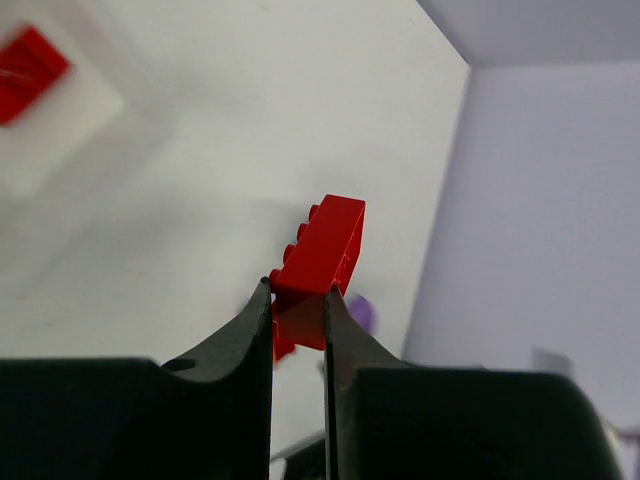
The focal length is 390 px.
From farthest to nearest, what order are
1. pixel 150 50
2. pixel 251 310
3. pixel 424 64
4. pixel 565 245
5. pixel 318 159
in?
pixel 565 245 → pixel 424 64 → pixel 318 159 → pixel 150 50 → pixel 251 310

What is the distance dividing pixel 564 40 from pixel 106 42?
651mm

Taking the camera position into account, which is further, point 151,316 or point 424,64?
point 424,64

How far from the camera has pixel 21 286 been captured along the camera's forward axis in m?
0.280

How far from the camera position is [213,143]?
0.373 m

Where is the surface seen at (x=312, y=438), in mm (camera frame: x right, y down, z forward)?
(0, 15, 30)

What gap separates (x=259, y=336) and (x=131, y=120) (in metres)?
0.283

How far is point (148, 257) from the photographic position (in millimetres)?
349

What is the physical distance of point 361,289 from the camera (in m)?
0.645

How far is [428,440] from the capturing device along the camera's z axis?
30mm

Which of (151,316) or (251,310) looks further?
(151,316)

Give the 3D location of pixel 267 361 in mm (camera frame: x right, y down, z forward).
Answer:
(-10, 23, 77)

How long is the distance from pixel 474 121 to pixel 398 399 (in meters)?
0.853

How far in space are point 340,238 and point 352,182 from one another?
1.354 feet

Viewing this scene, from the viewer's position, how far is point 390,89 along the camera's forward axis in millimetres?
576

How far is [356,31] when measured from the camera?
488 mm

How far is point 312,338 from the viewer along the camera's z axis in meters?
0.092
